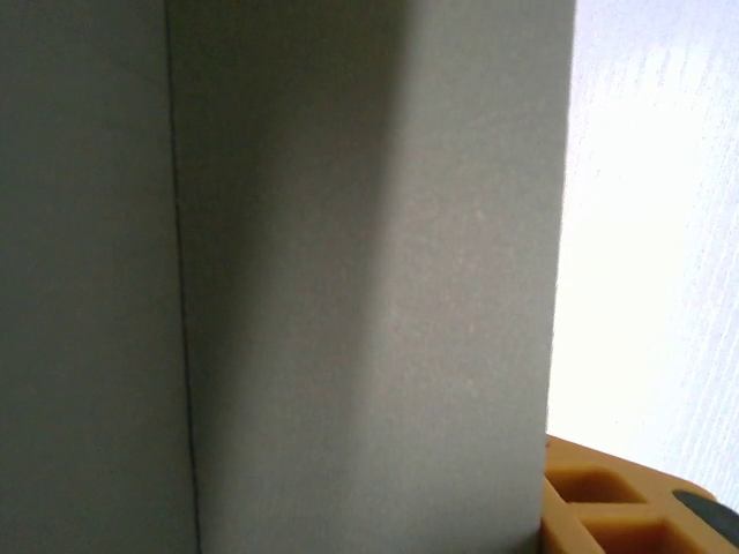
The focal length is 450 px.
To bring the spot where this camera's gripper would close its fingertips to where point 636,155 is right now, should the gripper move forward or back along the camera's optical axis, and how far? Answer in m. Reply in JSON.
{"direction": "forward", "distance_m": 0.048}

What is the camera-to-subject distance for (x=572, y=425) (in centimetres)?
15.4

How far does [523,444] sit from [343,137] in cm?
4.3

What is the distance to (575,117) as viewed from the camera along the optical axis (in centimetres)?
14.0

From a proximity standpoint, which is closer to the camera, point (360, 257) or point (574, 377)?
point (360, 257)

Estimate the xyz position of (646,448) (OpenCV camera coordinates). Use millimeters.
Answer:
(96, 59, 154)

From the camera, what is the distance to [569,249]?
0.477ft

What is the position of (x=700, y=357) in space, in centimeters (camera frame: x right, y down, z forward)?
(11.1, 2.7, 14.9)

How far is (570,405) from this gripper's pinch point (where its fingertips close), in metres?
0.091

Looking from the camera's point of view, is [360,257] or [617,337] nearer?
[360,257]

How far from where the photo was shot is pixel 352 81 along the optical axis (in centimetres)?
4.6

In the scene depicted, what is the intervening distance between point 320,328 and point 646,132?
0.455 ft

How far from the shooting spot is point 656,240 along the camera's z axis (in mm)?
144

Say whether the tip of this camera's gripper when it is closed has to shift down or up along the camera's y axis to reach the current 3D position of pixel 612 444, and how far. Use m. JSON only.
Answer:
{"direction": "down", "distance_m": 0.023}

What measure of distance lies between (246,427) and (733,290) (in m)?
0.164

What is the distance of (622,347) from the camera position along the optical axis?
150mm

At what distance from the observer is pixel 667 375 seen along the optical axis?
15.0cm

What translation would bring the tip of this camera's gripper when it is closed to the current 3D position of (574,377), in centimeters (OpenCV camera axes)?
(6.8, -0.1, 5.8)

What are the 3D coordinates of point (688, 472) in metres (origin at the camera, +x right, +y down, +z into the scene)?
(0.112, 0.068, 0.155)

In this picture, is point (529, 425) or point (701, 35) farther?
point (701, 35)

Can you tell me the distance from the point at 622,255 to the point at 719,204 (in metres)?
0.034

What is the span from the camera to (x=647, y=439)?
0.154 m

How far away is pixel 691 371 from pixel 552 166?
0.453ft

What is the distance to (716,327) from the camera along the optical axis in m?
0.148

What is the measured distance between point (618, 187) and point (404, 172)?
0.400 feet
